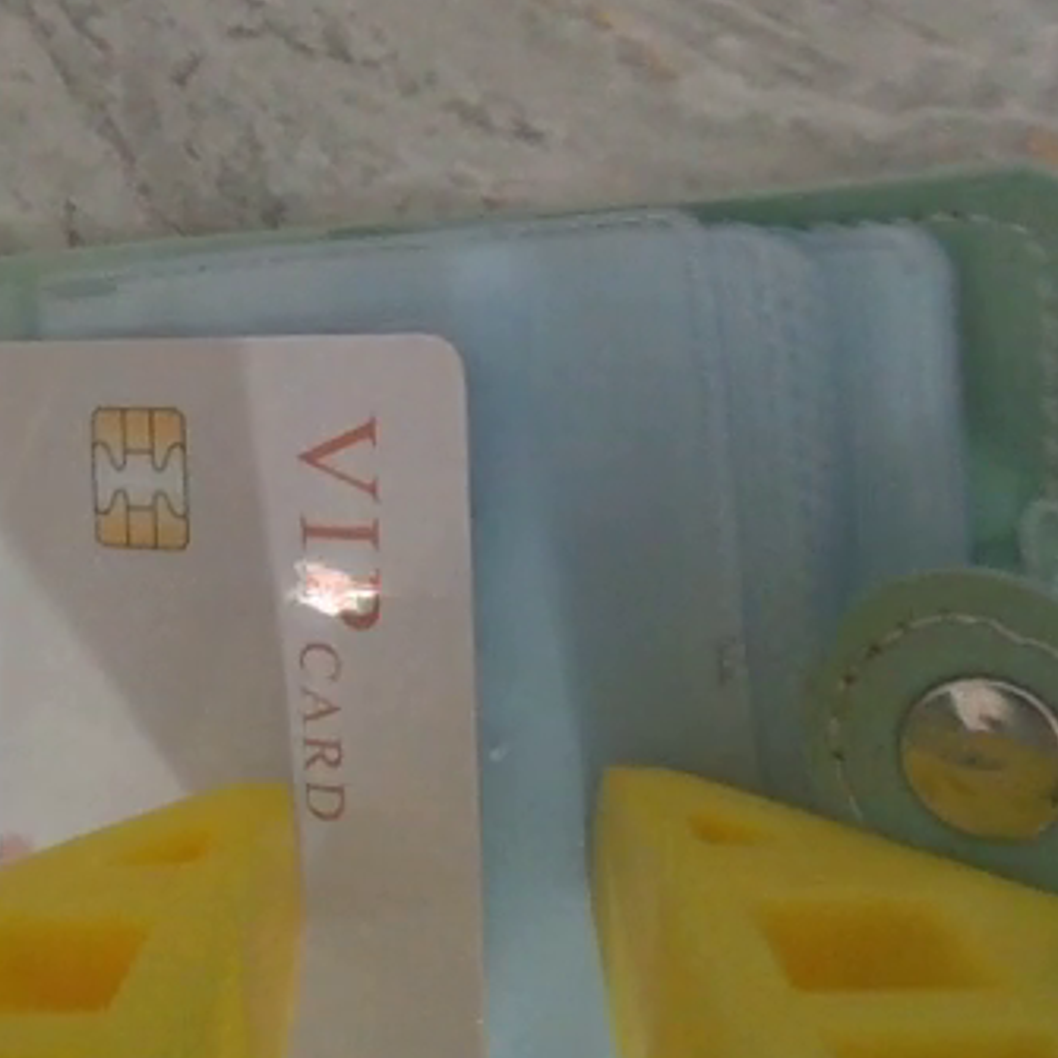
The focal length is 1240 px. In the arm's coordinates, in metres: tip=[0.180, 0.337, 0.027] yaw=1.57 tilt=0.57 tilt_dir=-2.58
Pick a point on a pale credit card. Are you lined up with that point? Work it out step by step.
Pale credit card: at (225, 579)
Going straight down, the gripper lands at: (451, 833)
Error right in the picture ≈ -0.017 m
Error up in the picture ≈ 0.019 m
Picture right, in the arm's axes = (cos(yaw), sin(yaw)) = (cos(1.57), sin(1.57)) = (0.001, 1.000)
Picture up, in the arm's axes = (-sin(yaw), cos(yaw)) = (-1.000, 0.001)
Move = error right * picture right + error up * picture up = -0.017 * (0.001, 1.000) + 0.019 * (-1.000, 0.001) = (-0.019, -0.017) m
Goal = tip + move = (0.180, 0.337) + (-0.019, -0.017) = (0.161, 0.320) m
Distance to move = sqrt((-0.019)^2 + (-0.017)^2) = 0.025 m
Lined up (within 0.02 m)? 0.025 >= 0.02, so no
